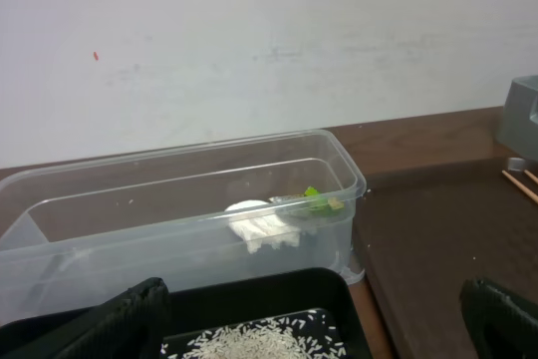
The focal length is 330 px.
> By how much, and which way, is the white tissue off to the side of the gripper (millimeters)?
left by 38
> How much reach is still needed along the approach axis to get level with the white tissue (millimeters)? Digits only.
145
